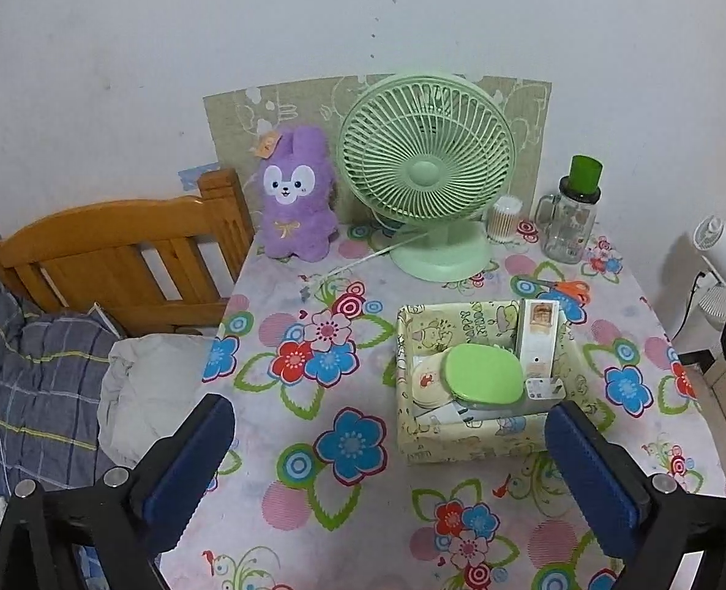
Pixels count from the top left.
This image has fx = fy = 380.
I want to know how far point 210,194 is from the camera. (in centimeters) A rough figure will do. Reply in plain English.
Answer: It's 63 centimetres away.
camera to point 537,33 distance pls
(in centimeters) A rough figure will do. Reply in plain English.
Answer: It's about 44 centimetres away.
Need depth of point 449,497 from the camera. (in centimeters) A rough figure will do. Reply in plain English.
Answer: It's 35 centimetres away.
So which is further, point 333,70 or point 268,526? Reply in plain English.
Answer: Point 333,70.
